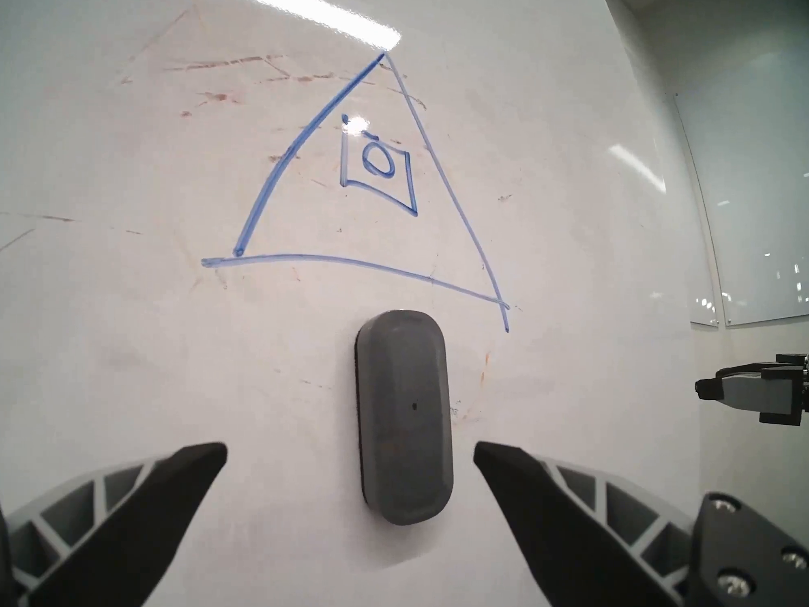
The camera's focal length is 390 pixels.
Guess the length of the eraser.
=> 123 millimetres.
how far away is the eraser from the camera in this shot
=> 222 millimetres.
